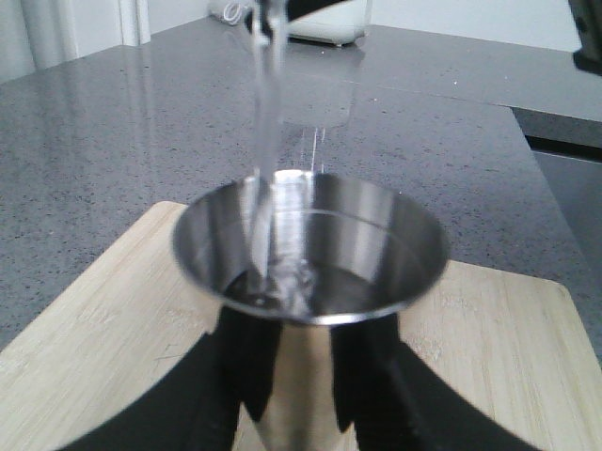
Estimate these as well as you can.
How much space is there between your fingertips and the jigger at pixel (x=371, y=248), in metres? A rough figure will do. Close to 0.03 m.
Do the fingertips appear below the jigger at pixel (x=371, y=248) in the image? Yes.
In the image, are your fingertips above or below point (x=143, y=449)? The fingertips appear above point (x=143, y=449) in the image.
